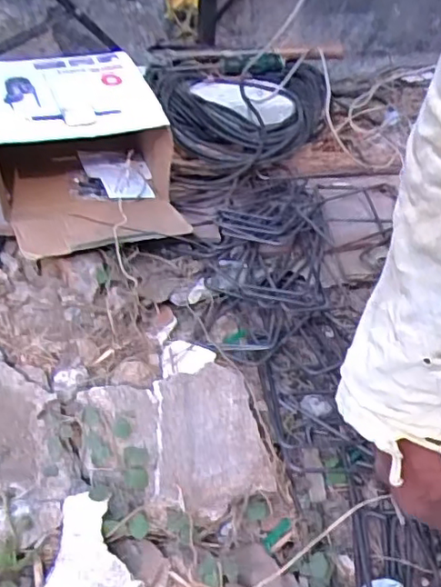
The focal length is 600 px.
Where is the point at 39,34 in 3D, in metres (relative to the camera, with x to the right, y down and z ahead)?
(-0.298, -0.427, 0.999)

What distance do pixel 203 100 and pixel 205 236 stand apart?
0.297 m

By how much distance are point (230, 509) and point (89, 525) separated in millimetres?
128

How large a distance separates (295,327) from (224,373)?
0.425 feet

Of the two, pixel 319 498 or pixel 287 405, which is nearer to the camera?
pixel 319 498

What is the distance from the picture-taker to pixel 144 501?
0.508m

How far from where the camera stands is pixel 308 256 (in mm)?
836

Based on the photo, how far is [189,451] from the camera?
0.547 metres

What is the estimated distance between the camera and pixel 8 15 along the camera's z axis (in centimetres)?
101.8

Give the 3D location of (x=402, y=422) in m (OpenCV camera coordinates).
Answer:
(0.107, 0.076, 0.349)

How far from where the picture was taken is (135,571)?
19.25 inches

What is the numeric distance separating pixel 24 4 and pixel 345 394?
3.064 feet

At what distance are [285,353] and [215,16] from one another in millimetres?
715

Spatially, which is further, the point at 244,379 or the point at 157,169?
the point at 157,169

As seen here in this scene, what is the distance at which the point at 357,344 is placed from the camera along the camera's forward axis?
14.95 inches

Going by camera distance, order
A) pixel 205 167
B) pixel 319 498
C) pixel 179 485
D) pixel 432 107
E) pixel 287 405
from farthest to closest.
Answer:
pixel 205 167
pixel 287 405
pixel 319 498
pixel 179 485
pixel 432 107

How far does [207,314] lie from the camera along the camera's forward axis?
0.767m

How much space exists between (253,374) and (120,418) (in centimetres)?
16.8

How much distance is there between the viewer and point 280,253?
32.72 inches

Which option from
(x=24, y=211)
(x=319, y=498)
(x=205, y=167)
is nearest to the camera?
(x=319, y=498)

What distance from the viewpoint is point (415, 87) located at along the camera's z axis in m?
1.242

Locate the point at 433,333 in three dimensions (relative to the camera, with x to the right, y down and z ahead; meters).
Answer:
(0.115, 0.022, 0.322)

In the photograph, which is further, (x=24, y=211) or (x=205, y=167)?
(x=205, y=167)
